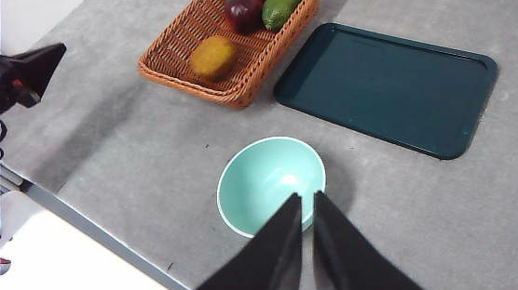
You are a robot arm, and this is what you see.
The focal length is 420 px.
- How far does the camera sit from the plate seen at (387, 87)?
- 56 centimeters or so.
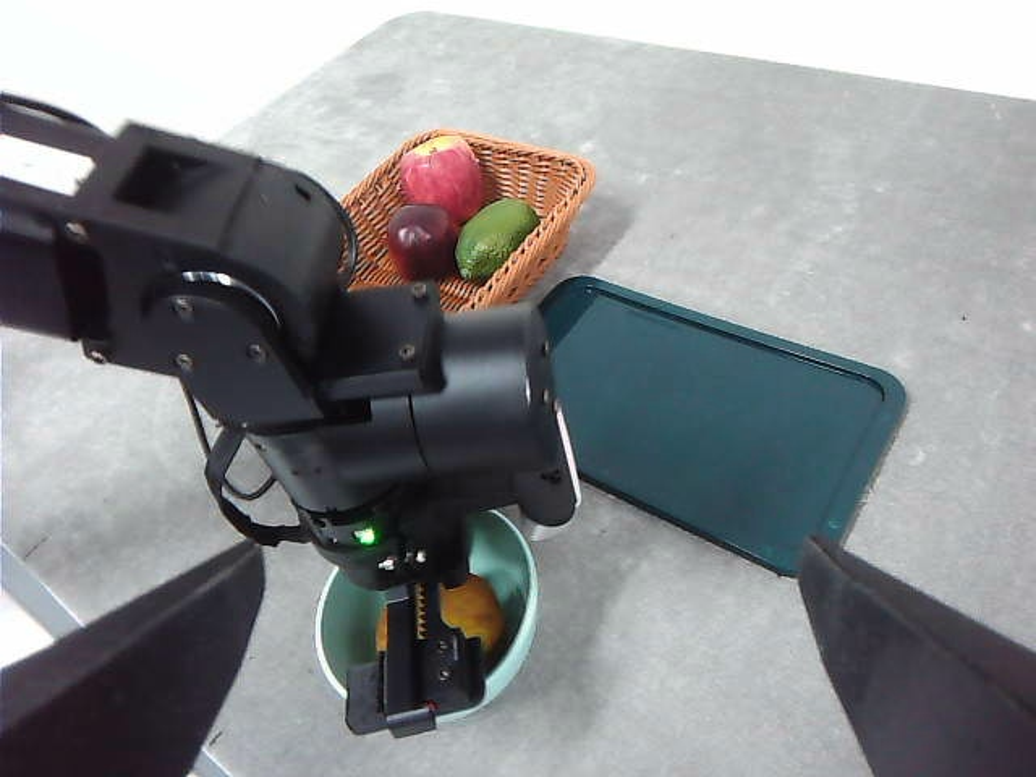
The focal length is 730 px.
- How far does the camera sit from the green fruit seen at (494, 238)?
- 56 centimeters or so.
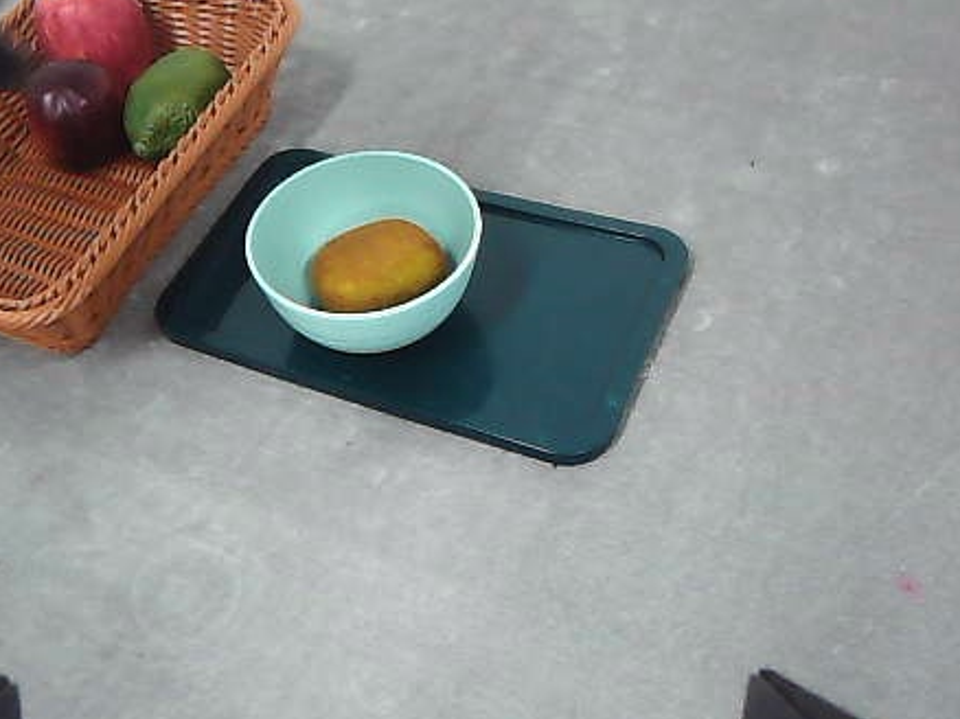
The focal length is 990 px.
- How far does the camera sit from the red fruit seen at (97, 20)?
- 61 centimeters or so.
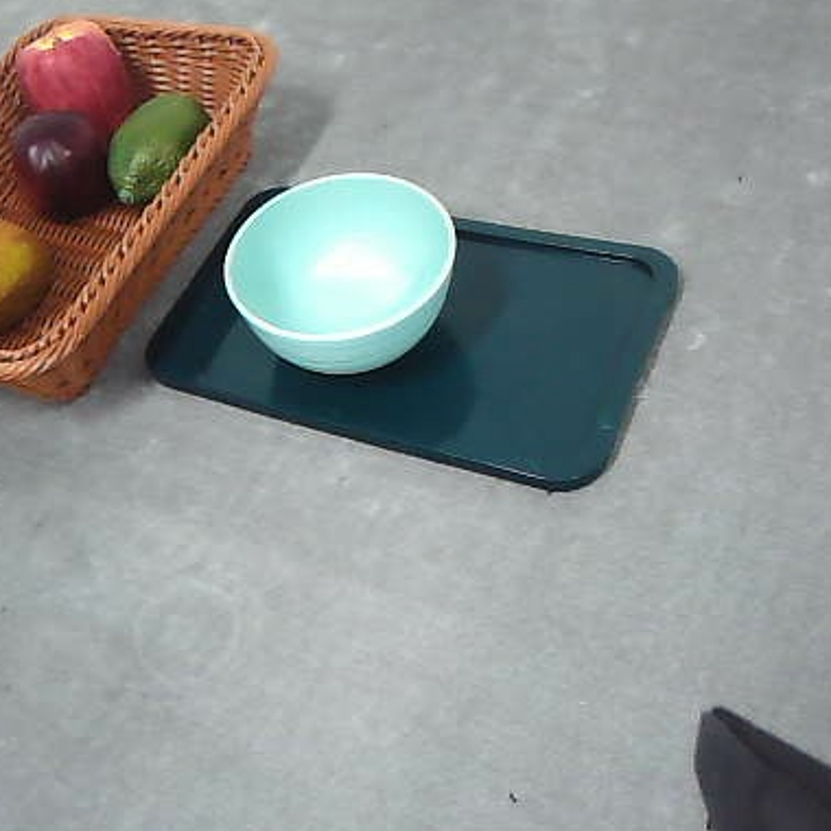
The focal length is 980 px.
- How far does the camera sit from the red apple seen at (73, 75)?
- 62 centimeters or so.
